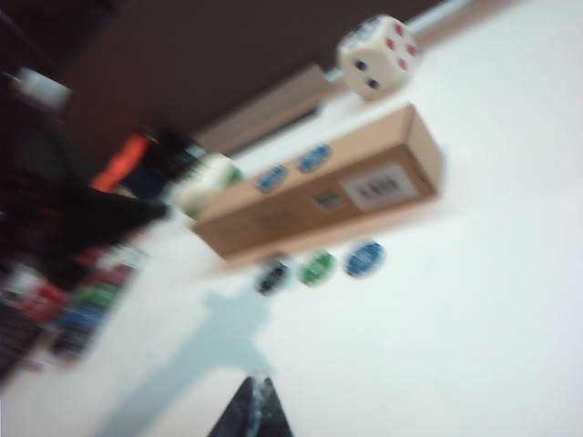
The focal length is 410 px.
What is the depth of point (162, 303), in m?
0.566
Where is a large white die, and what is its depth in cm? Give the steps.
Pixel: (375, 55)
Opposite edges: (342, 76), (413, 38)
Apparent size = sqrt((413 - 342)^2 + (76 - 38)^2) = 81 px
True size: about 11.0 cm
Depth = focal length * true size / apparent size = 410 * 11.0 / 81 = 55.7 cm
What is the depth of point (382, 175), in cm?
36.6
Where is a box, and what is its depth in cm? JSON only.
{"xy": [401, 137], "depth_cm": 34.3}
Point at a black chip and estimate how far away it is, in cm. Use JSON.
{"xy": [272, 277], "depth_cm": 43.9}
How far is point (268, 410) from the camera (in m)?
0.085
